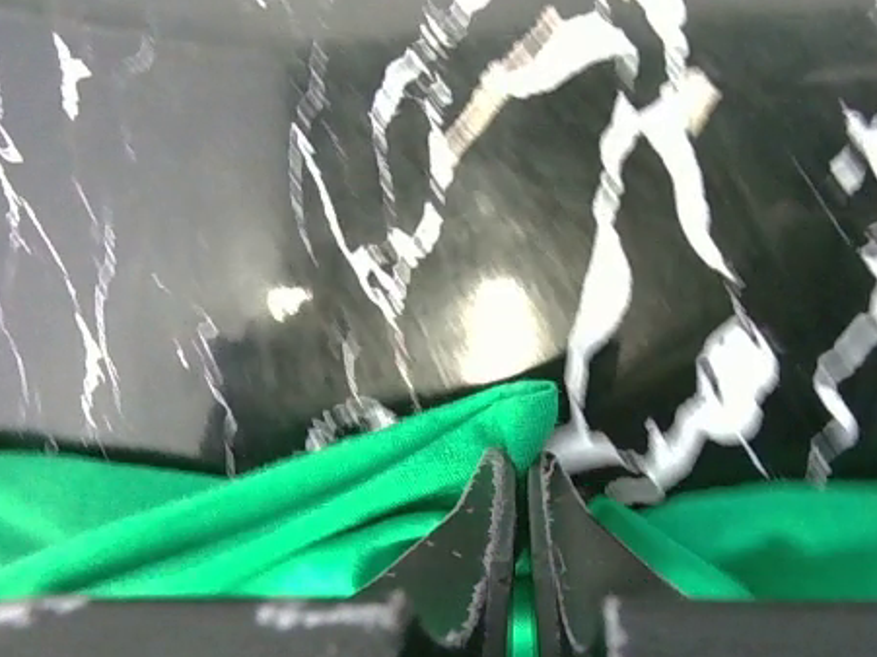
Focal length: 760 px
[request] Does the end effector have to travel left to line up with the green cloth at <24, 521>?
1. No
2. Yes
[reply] 2
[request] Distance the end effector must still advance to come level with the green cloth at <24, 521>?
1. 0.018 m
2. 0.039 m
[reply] 1
